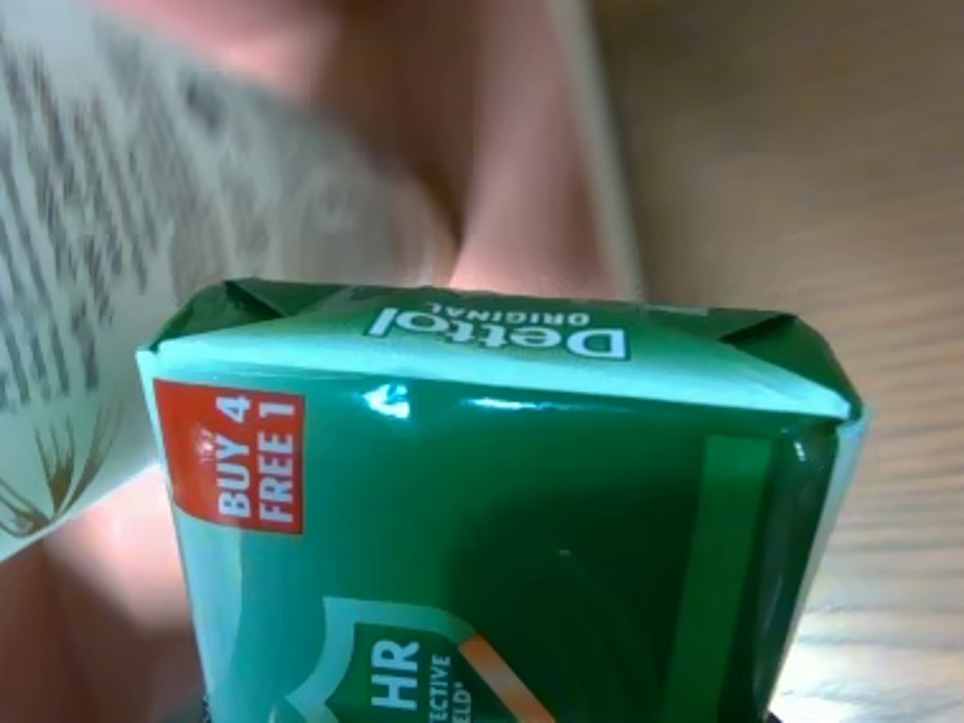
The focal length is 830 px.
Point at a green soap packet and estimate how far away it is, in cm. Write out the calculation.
Location: (504, 487)
Opposite edges: (189, 593), (802, 593)
Span in the image = 802 - 189 = 613 px
Actual span ≈ 4.8 cm
Distance from the camera = focal length · actual span / span in the image = 830 · 4.8 / 613 = 6.5 cm
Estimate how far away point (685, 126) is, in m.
0.193
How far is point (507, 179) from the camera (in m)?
0.203
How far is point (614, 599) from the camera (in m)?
0.062
